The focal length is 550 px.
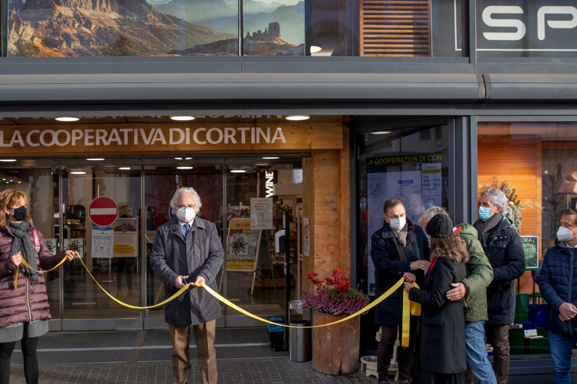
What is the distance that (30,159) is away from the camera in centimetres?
750

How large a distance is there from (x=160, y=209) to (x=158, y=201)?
0.14m

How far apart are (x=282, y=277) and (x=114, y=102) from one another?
408cm

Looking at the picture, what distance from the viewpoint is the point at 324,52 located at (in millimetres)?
6212

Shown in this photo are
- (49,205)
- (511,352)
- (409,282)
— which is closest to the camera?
(409,282)

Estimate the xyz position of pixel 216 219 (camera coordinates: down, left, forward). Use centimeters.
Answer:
(42, 110, 836)

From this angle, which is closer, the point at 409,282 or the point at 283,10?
the point at 409,282

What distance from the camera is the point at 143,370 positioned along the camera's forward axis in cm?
618

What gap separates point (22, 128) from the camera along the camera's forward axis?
643 cm

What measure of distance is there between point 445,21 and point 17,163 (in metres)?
5.85

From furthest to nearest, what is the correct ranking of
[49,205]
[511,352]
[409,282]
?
[49,205] → [511,352] → [409,282]

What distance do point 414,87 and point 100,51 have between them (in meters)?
3.45

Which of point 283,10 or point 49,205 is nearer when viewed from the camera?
point 283,10

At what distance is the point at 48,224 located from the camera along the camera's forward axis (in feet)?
26.9

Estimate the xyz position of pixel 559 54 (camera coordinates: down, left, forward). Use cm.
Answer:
(-153, -300, 623)

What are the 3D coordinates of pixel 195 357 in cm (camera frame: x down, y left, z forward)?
(206, 116, 682)

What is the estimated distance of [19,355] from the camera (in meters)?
6.72

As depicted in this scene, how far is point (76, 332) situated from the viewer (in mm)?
7974

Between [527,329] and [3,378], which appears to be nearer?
[3,378]

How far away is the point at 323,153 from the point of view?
22.2 feet

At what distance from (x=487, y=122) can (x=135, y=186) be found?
5.01 metres

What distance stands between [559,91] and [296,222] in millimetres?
3766

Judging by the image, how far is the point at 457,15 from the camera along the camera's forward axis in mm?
6144
